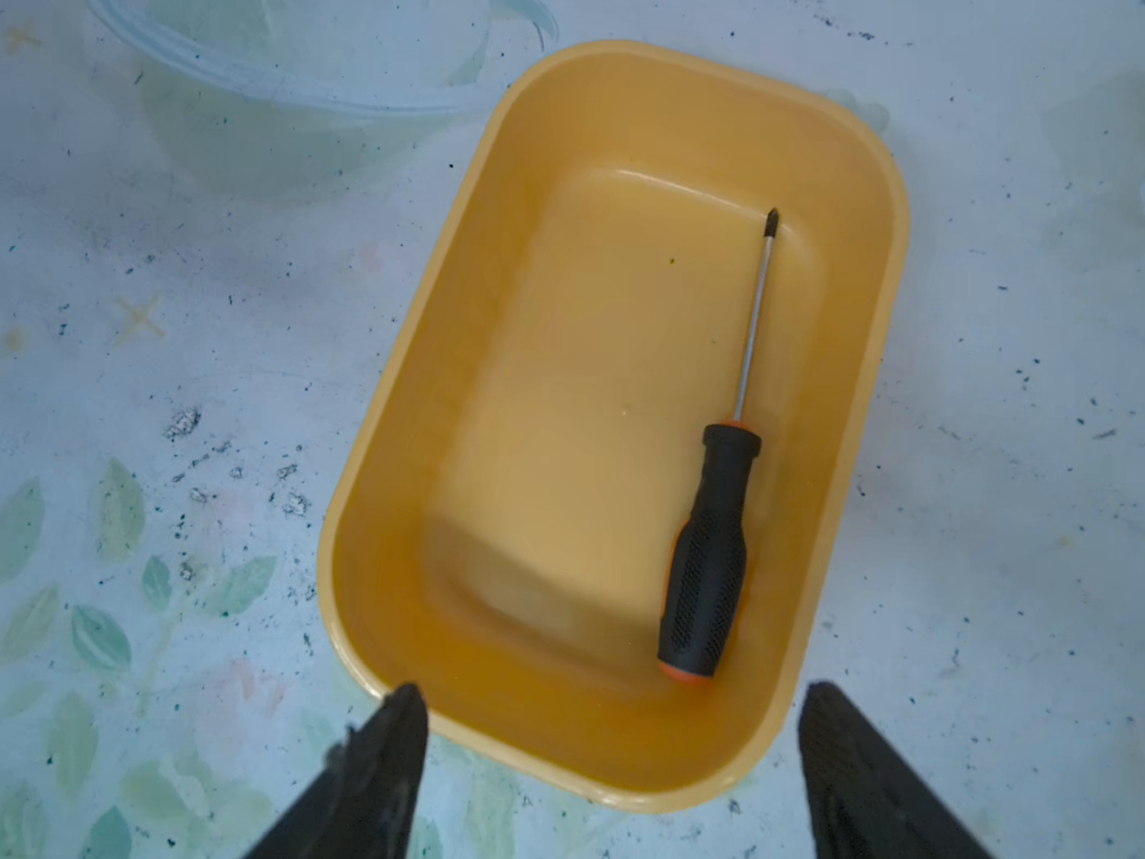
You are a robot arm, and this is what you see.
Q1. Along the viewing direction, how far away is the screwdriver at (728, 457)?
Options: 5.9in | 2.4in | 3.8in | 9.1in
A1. 9.1in

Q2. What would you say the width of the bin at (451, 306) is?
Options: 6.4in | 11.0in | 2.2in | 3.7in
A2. 6.4in

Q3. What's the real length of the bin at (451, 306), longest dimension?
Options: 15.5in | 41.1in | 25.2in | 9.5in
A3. 9.5in

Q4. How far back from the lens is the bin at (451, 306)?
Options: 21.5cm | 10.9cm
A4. 21.5cm

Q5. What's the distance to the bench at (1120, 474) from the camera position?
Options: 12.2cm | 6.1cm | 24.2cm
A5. 24.2cm

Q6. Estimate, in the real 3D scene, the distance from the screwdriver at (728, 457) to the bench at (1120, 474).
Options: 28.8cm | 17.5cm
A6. 17.5cm

